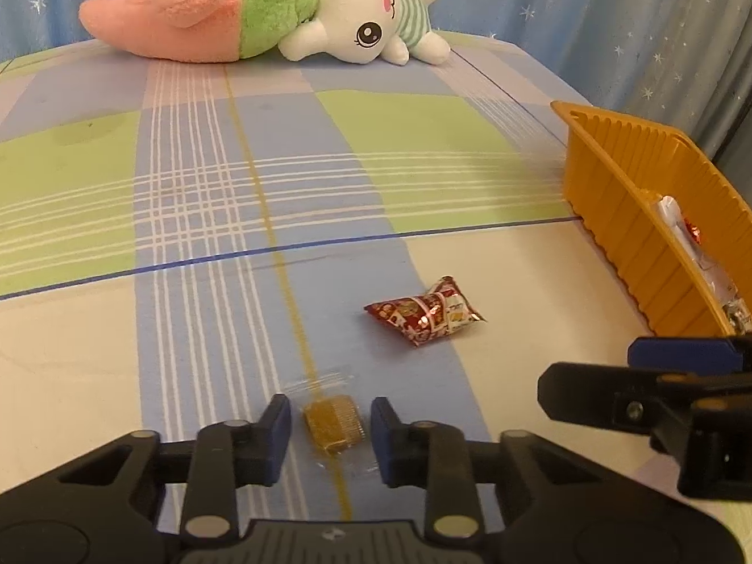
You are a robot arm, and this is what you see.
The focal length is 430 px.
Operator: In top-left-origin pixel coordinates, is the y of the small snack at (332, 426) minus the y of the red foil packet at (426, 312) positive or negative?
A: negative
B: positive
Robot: B
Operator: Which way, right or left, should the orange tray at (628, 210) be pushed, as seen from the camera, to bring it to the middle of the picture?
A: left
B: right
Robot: A
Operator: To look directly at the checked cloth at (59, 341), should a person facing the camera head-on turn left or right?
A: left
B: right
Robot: B
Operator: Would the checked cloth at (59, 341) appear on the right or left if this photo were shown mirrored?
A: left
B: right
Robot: B
